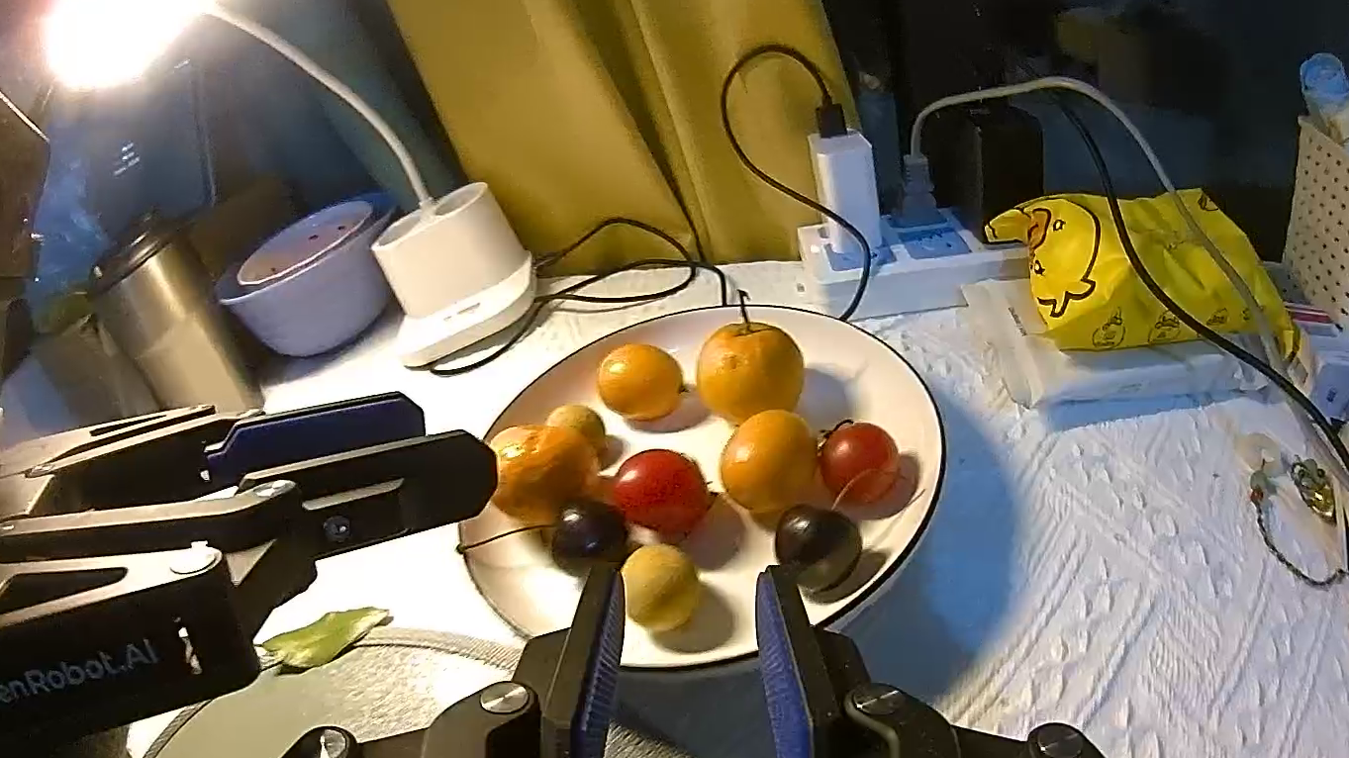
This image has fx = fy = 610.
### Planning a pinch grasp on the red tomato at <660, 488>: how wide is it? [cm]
3.3

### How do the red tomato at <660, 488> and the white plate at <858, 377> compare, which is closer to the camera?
red tomato

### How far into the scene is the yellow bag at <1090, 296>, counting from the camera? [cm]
20.3

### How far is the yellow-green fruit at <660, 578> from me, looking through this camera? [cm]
17.8

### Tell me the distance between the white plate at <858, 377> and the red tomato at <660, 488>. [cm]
9.7

